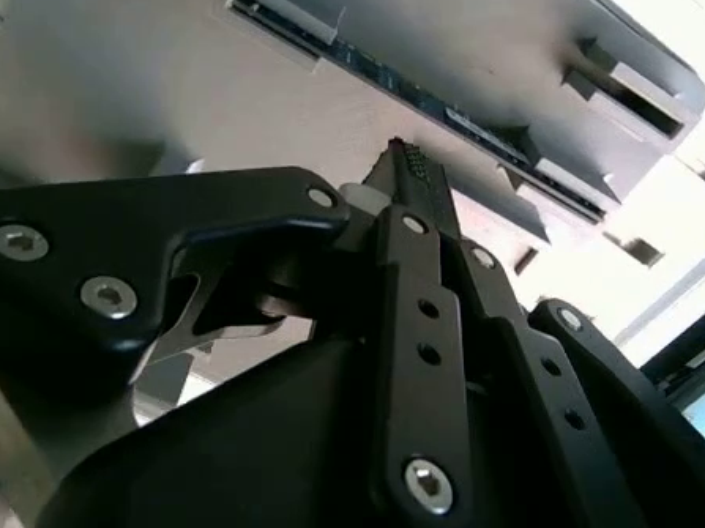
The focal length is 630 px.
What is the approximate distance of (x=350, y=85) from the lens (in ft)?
0.678

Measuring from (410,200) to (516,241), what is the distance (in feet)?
0.329

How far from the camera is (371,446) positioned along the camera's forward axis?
70mm

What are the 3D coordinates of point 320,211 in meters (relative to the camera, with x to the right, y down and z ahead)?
(-0.006, -0.010, 0.114)

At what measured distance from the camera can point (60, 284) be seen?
7.5cm

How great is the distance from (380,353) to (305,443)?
16 millimetres

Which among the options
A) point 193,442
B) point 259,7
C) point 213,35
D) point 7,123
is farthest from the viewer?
point 7,123

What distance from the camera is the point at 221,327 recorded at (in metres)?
0.109

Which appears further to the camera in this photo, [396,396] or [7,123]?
[7,123]

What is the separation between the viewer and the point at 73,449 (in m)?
0.072

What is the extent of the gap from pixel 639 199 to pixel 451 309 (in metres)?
0.165

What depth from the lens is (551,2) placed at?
0.190 m

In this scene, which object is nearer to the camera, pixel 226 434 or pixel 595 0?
pixel 226 434

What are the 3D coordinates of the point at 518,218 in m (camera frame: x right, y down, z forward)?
(0.060, -0.017, 0.226)

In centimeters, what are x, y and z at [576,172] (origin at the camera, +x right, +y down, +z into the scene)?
(7.4, -3.0, 20.4)

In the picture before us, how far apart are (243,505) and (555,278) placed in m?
0.210

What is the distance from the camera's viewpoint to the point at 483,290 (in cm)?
11.7

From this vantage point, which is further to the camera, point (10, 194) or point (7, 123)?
point (7, 123)

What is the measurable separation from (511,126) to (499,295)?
11.2 cm

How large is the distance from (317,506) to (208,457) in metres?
0.013

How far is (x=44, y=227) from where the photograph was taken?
0.082 m

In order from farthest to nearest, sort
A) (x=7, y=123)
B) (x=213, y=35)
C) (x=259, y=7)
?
(x=7, y=123), (x=213, y=35), (x=259, y=7)

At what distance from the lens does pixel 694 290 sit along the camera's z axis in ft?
0.838
